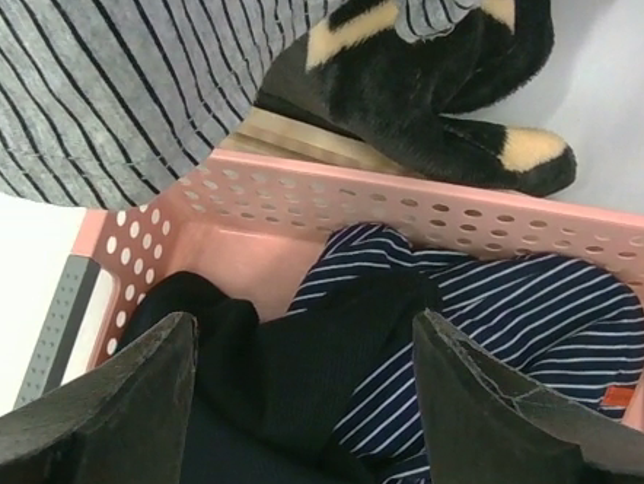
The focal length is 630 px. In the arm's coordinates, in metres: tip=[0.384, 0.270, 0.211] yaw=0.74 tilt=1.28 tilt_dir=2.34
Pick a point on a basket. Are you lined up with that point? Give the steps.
Basket: pixel (236, 228)
Spot straight below the gripper: (329, 402)
Error right in the picture ≈ -0.058 m
Error up in the picture ≈ 0.114 m
Picture right, in the arm's axes = (cos(yaw), sin(yaw)) = (cos(0.74), sin(0.74)) = (0.738, 0.674)
Picture up, in the arm's axes = (-sin(yaw), cos(yaw)) = (-0.674, 0.738)
Move = error right × picture right + error up × picture up = -0.058 × (0.738, 0.674) + 0.114 × (-0.674, 0.738) = (-0.120, 0.045) m
New position = tip + move = (0.384, 0.270) + (-0.120, 0.045) = (0.264, 0.315) m
Length of the move = √((-0.120)² + 0.045²) = 0.128 m
Lined up (within 0.02 m)? 0.128 ≥ 0.02, so no
